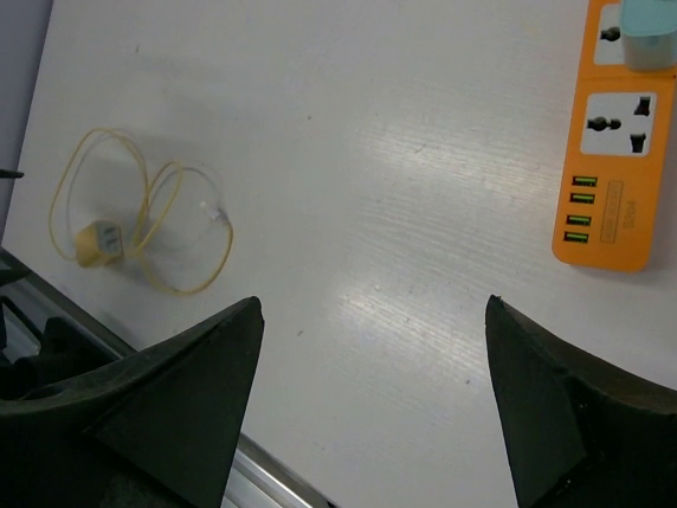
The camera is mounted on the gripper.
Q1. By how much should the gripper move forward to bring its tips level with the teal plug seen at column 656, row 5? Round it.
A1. 0.13 m

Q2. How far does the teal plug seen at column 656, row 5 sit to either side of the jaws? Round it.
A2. Right: 0.12 m

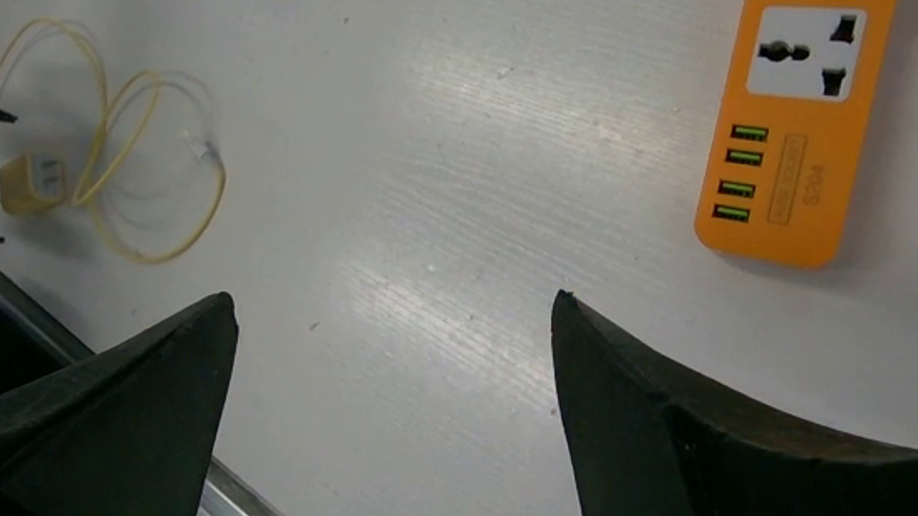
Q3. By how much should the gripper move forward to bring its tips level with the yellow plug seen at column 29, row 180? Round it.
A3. 0.26 m

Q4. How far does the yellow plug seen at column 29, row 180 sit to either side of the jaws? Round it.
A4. Left: 0.29 m

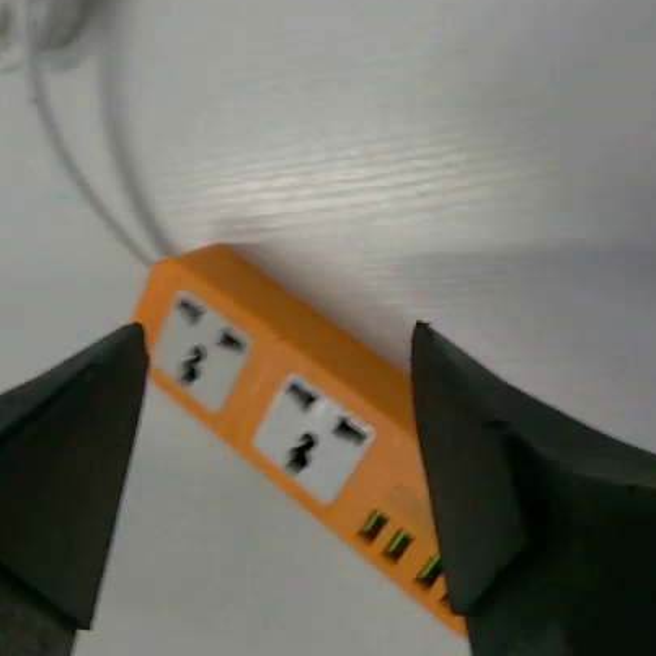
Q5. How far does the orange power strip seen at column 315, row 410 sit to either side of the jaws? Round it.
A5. Right: 0.01 m

